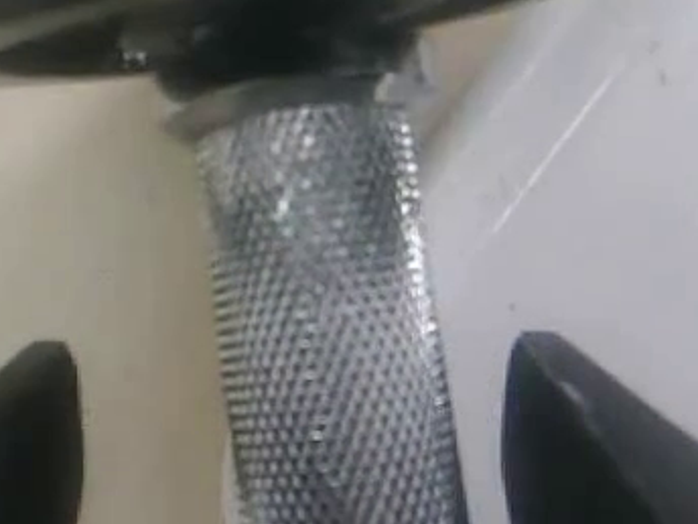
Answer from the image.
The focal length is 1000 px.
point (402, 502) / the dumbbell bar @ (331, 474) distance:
0.8 centimetres
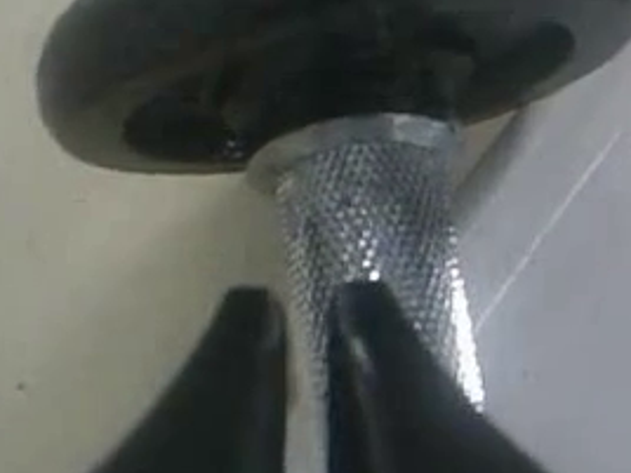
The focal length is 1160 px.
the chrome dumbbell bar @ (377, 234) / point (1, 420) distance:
9.9 centimetres
